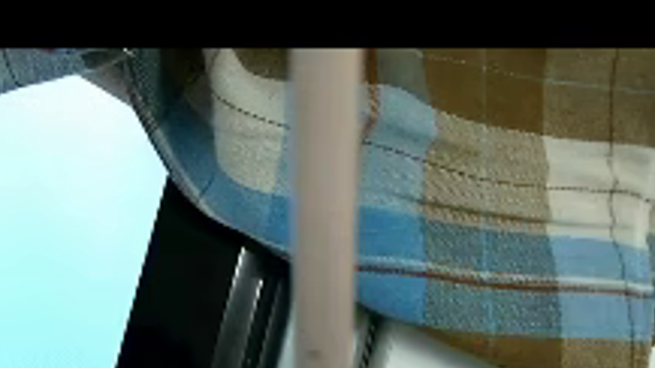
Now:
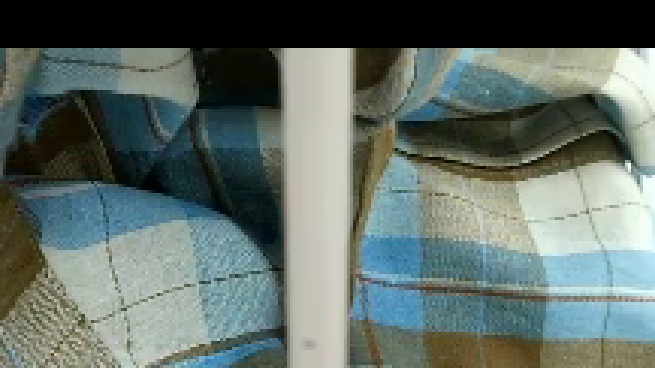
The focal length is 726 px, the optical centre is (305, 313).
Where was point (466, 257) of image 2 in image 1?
out of view
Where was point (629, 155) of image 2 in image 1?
out of view
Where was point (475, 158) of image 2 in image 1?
out of view
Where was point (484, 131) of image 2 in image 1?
out of view
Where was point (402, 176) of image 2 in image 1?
out of view
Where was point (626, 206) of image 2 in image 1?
out of view
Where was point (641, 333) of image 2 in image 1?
out of view
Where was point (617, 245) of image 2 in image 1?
out of view
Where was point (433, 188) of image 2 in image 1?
out of view
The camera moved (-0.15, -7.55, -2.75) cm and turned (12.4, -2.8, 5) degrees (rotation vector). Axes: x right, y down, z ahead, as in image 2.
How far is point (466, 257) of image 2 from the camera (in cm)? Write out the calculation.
In image 1: out of view, so can't triangulate
Depth ≈ 34.1 cm
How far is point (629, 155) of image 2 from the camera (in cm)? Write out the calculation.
In image 1: out of view, so can't triangulate
Depth ≈ 37.5 cm
